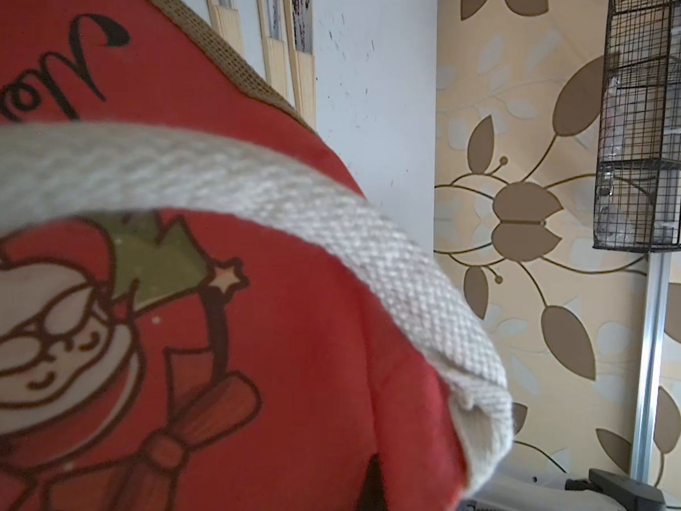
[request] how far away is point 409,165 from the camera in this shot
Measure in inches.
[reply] Approx. 26.6 in
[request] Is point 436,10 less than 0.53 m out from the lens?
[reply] No
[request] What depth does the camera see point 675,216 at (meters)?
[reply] Approx. 0.528 m
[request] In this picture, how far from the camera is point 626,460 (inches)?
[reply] Approx. 24.9 in
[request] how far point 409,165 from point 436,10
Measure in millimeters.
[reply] Approx. 302 mm
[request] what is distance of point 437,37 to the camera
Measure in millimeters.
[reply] Approx. 782 mm
